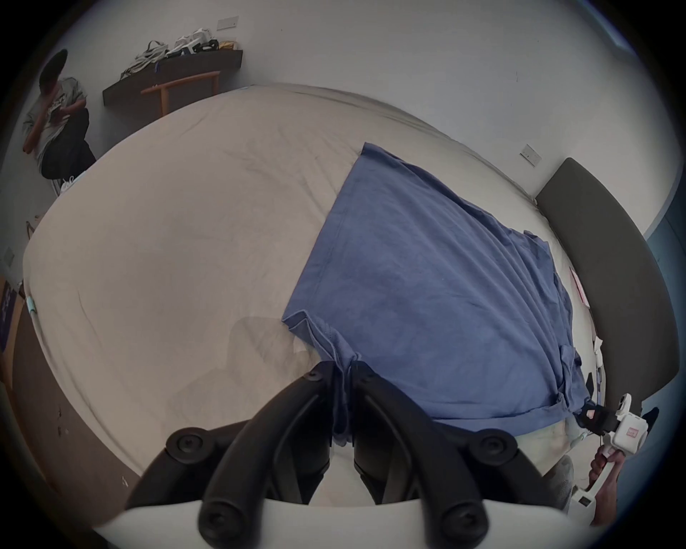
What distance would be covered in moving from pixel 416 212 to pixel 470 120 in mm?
1172

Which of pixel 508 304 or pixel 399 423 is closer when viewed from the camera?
pixel 399 423

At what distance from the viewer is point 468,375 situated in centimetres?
17.0

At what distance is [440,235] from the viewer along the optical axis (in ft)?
0.919

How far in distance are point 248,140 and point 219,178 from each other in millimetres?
146

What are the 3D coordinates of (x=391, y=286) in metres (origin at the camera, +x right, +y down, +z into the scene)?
(0.050, 0.011, 0.207)

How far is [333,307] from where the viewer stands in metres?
0.180

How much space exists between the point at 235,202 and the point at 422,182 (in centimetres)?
34.8

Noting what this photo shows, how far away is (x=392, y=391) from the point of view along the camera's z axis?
0.073 meters

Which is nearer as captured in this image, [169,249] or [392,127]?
[169,249]

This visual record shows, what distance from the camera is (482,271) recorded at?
263 millimetres

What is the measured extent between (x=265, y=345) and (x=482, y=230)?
1.349 ft

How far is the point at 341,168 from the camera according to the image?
0.321 metres

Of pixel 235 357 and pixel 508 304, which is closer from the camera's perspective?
pixel 235 357

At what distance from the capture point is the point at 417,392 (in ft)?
0.504

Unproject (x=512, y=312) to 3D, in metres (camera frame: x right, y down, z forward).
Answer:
(0.255, 0.057, 0.232)

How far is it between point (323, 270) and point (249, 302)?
0.077 m

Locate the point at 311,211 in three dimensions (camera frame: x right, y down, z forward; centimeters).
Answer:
(-3.9, -8.0, 24.1)

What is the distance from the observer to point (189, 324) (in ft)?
0.446

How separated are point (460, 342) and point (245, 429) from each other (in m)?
0.216

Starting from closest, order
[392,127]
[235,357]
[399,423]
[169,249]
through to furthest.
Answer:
[399,423]
[235,357]
[169,249]
[392,127]

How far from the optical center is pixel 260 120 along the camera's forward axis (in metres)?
0.383

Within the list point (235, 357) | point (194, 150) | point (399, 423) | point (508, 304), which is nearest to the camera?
point (399, 423)
